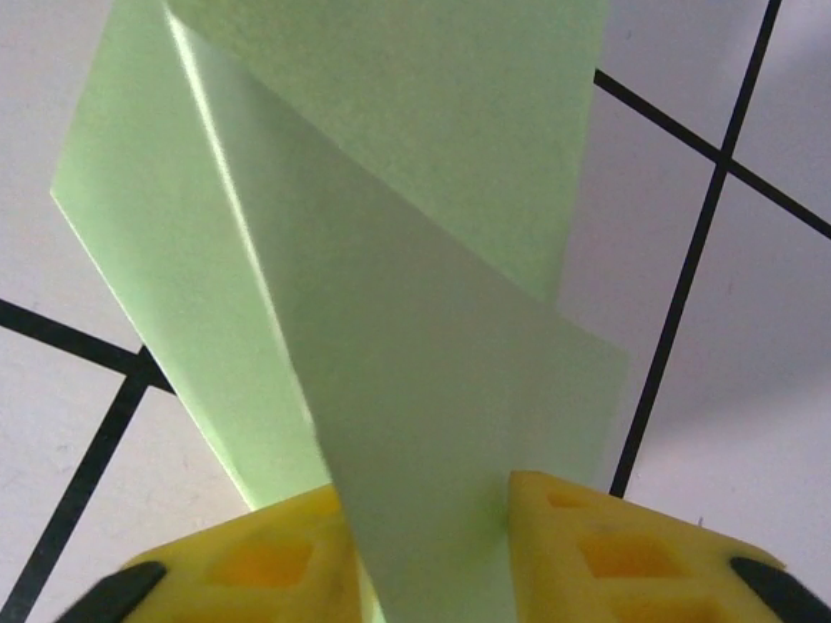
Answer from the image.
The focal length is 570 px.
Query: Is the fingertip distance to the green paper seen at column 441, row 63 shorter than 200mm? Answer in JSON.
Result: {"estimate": true}
